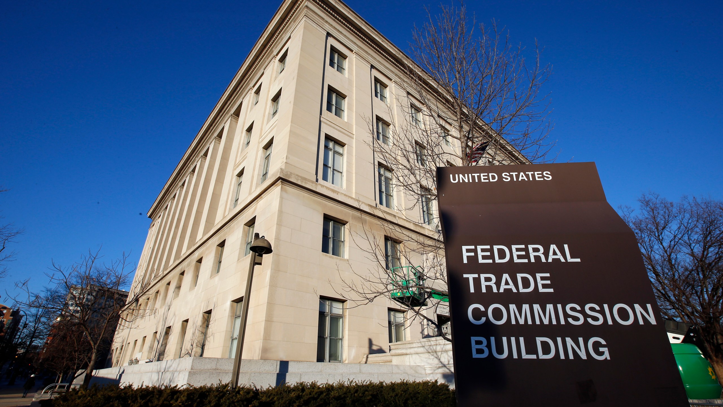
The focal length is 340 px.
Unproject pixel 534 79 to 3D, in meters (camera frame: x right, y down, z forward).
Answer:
(4.84, -3.48, 9.60)

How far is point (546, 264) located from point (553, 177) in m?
0.89

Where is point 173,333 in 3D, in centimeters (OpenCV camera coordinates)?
(-1147, 795, 2095)

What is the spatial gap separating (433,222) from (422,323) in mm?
6973

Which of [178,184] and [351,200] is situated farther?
[178,184]

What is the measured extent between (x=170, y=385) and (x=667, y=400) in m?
9.28

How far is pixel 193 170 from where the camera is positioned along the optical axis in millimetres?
37438

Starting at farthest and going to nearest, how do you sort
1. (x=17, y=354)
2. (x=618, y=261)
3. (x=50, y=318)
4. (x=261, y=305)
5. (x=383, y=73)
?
1. (x=17, y=354)
2. (x=50, y=318)
3. (x=383, y=73)
4. (x=261, y=305)
5. (x=618, y=261)

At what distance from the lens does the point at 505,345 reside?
2.29m

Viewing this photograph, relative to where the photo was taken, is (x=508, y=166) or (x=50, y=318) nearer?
(x=508, y=166)

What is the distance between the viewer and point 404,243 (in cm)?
1853

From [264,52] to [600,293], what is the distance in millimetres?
26895

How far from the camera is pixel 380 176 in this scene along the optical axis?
20.2 m

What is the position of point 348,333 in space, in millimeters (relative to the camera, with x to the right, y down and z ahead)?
(-520, 5363, 14203)

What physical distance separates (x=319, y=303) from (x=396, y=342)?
3611 mm

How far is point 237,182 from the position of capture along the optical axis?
22.0m

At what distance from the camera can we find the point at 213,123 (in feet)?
108

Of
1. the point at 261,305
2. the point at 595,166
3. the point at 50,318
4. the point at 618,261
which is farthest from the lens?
the point at 50,318

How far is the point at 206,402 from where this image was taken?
6852 millimetres

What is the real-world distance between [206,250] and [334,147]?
10.6m

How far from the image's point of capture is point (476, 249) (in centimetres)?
265

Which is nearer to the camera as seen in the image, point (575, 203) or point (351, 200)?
point (575, 203)

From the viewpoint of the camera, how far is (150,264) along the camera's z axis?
4053 centimetres
